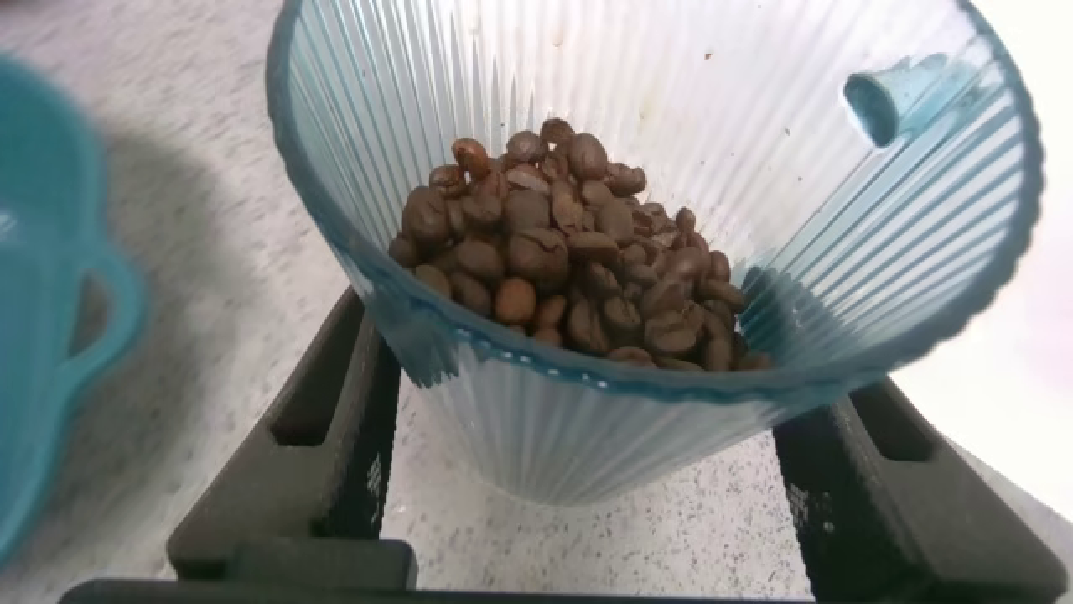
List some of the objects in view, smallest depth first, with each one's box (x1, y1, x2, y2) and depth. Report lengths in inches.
- brown coffee bean: [449, 272, 491, 317], 4.1 in
- brown coffee bean: [495, 277, 536, 325], 4.1 in
- brown coffee bean: [454, 240, 505, 284], 4.2 in
- brown coffee bean: [567, 299, 610, 356], 4.2 in
- brown coffee bean: [533, 295, 567, 329], 4.2 in
- brown coffee bean: [402, 186, 451, 248], 4.3 in
- brown coffee bean: [644, 312, 697, 357], 4.3 in
- brown coffee bean: [567, 232, 619, 265], 4.3 in
- brown coffee bean: [503, 190, 550, 233], 4.3 in
- brown coffee bean: [595, 200, 634, 247], 4.5 in

